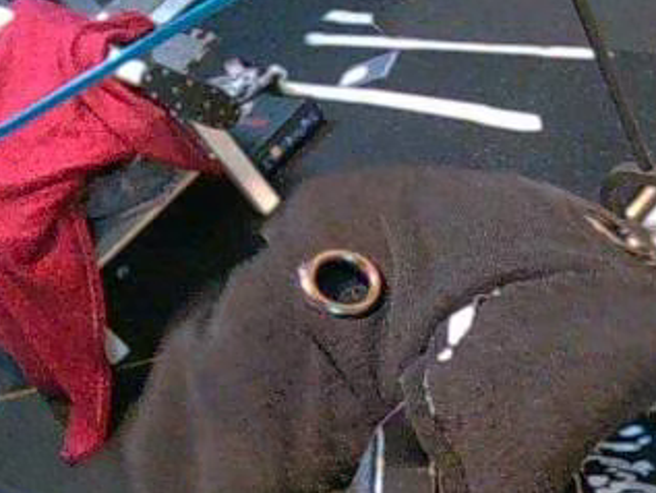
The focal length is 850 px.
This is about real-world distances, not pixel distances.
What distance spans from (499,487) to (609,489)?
0.138ft

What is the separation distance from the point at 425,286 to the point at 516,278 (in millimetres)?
12

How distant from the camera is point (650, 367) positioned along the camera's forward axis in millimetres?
86

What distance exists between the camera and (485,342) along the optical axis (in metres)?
0.088

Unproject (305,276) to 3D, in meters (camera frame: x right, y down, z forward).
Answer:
(-0.003, 0.004, 0.123)

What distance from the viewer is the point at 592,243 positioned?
10.6 centimetres

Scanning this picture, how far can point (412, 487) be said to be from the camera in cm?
7.7

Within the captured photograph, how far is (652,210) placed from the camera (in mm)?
1185

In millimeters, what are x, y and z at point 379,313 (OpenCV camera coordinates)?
(7, 9, 114)

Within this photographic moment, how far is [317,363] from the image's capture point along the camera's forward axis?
11.8 centimetres

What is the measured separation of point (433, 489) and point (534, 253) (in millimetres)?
39

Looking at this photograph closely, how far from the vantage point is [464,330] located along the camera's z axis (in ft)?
0.299

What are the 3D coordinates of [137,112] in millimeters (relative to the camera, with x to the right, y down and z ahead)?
(-301, -211, 1401)

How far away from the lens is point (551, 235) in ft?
0.361

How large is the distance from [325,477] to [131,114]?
1336 mm

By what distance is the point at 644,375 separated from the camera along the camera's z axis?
0.278 feet

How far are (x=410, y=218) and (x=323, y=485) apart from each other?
41 mm
